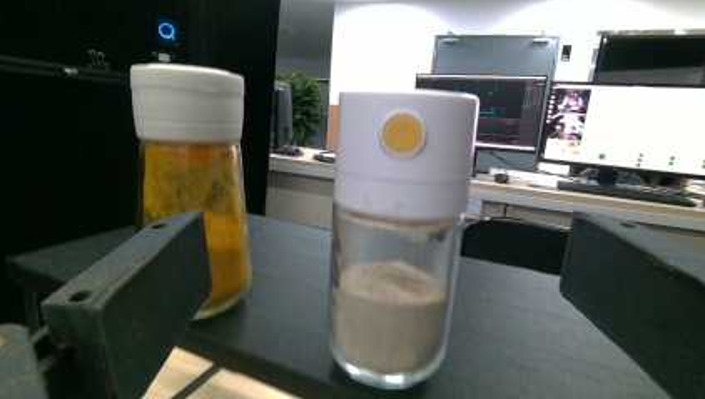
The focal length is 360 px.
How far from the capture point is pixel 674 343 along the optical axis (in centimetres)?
6.8

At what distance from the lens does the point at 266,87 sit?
58.24 inches

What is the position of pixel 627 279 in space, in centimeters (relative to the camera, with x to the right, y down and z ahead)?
(5.9, 1.7, 7.7)

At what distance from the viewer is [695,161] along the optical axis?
1.388 meters

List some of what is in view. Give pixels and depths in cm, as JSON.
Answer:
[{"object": "white cap", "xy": [189, 104], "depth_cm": 19.7}]

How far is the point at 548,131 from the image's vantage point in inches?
62.64

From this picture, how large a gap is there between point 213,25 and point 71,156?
0.712 metres

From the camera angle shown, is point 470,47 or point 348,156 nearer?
point 348,156

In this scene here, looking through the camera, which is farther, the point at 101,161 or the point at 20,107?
the point at 101,161

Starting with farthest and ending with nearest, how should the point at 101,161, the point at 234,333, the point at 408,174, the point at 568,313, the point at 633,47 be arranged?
the point at 633,47, the point at 101,161, the point at 568,313, the point at 234,333, the point at 408,174

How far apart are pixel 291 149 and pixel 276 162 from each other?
27.8 cm

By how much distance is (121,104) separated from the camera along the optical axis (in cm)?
133.7

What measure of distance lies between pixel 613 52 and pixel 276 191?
3.203 meters

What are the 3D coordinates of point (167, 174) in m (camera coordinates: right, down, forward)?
(-0.102, -0.014, 0.199)

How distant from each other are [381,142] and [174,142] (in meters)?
0.121

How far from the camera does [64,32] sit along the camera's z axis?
1169 mm

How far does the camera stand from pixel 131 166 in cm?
140.7

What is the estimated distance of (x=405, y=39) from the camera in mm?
4007
